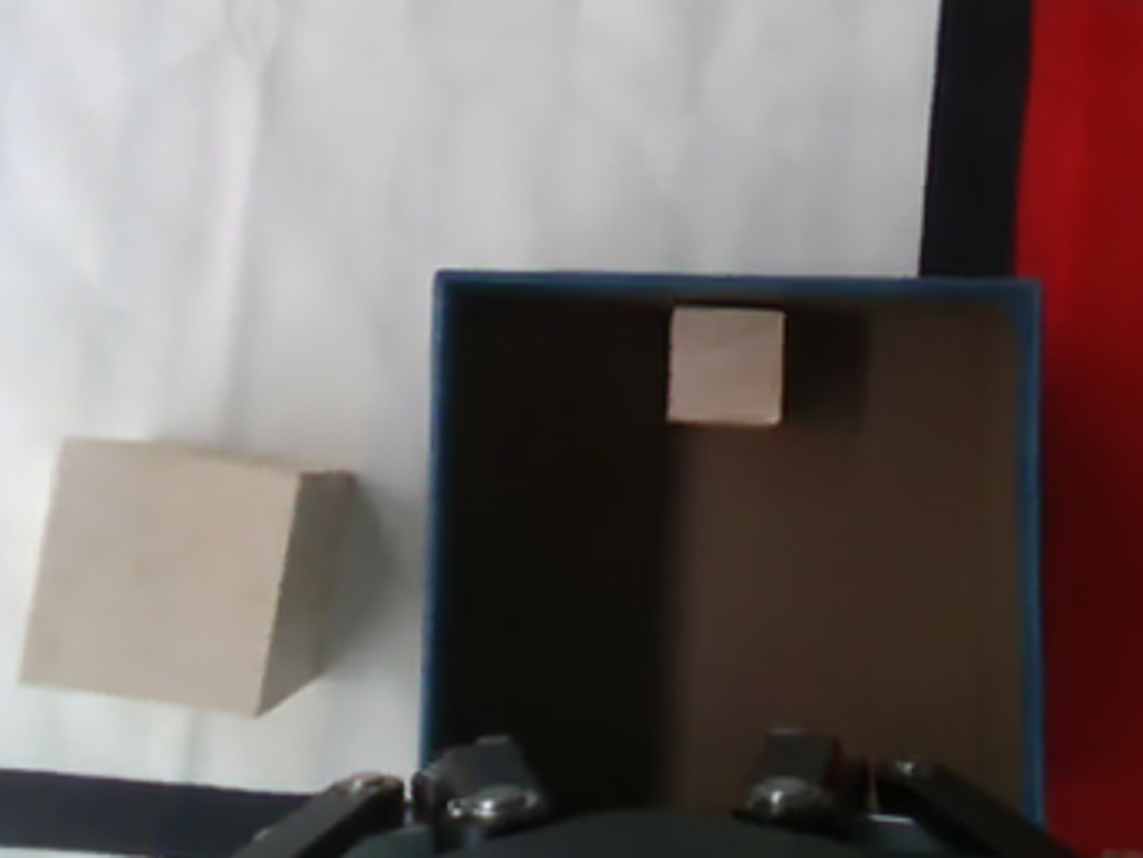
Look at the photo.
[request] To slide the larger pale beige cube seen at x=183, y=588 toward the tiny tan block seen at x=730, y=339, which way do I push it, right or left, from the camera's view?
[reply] right
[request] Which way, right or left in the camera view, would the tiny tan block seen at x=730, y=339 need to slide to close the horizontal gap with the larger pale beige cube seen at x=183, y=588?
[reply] left
